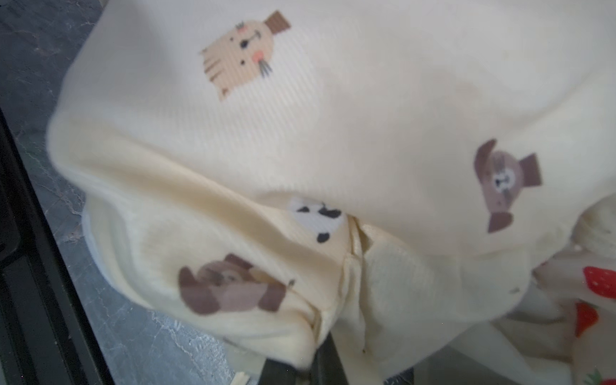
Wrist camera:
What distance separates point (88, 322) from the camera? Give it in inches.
around 7.5 in

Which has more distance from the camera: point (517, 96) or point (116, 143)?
point (517, 96)

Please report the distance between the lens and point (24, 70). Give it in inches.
around 11.0 in

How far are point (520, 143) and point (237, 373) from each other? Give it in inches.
around 8.3 in

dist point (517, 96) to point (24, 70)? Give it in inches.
around 18.6 in

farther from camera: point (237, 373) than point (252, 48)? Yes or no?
yes

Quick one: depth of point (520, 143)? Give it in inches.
around 3.6 in

